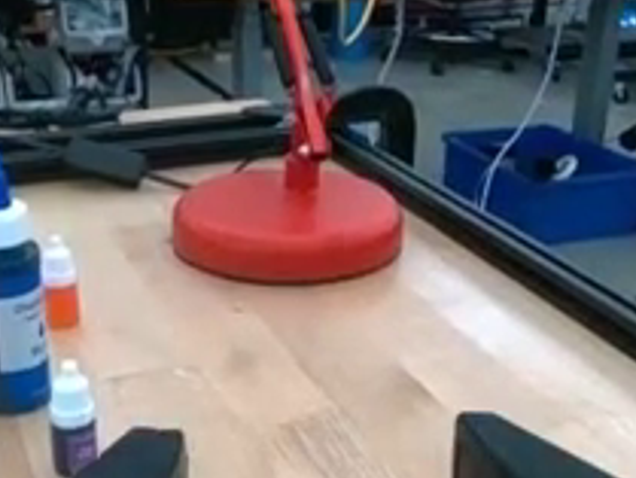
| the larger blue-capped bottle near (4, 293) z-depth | 420 millimetres |
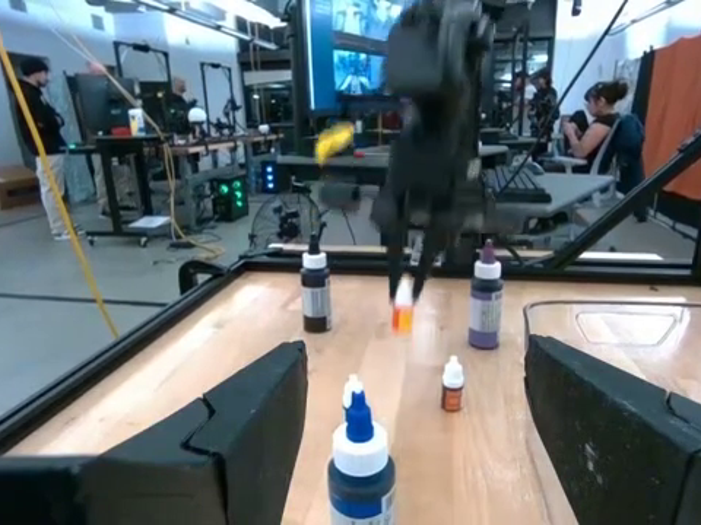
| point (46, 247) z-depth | 4058 millimetres |
